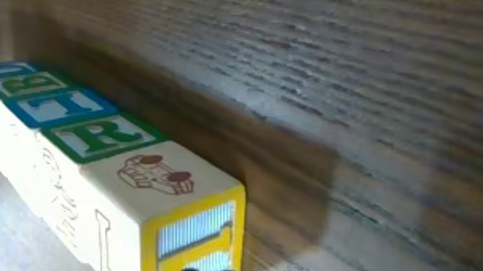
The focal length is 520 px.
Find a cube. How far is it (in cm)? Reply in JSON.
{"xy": [141, 208], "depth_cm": 11.4}
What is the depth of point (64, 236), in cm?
14.5
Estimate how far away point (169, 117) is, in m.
0.15
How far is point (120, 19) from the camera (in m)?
0.16
